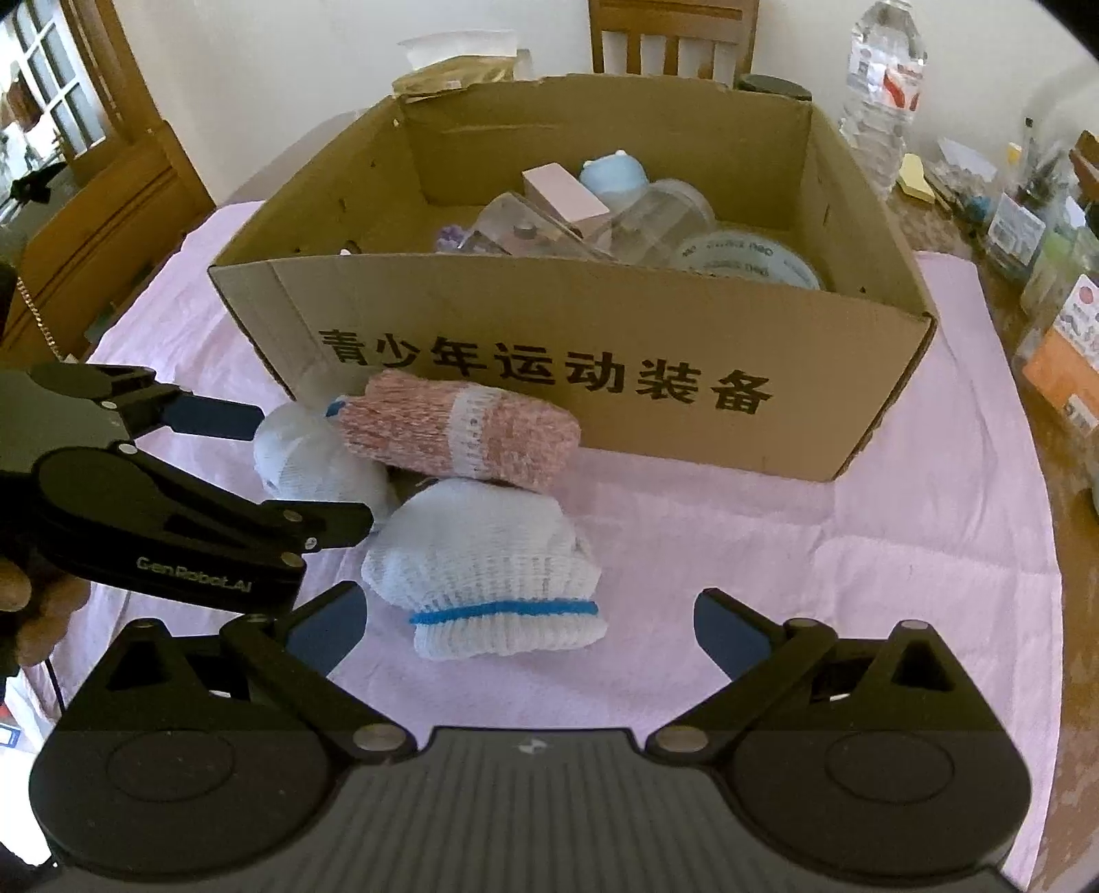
**Tell me how far into the scene the cardboard box near [776, 379] sits, measured from the camera. In m, please. Just the number.**
0.165

**Does the pink knit sock near [440, 429] measure less than 0.05 metres from side to side? Reply YES or NO.**
YES

**i need the depth for the pink cloth near [936, 528]
In m, please. Just the number.**
0.188

